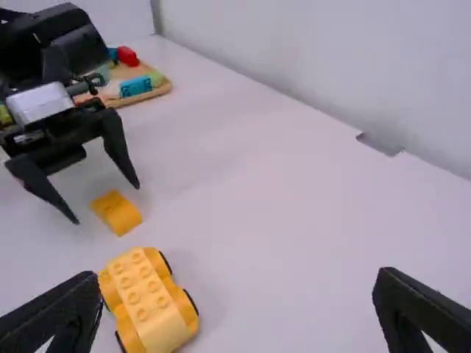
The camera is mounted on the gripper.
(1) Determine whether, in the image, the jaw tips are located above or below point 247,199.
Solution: Below
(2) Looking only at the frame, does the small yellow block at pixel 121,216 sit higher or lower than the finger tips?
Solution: Higher
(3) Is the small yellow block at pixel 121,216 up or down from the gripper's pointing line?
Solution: Down
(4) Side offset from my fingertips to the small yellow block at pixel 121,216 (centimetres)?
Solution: Left by 12.7 cm
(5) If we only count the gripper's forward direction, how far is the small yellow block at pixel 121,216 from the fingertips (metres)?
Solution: 0.194 m
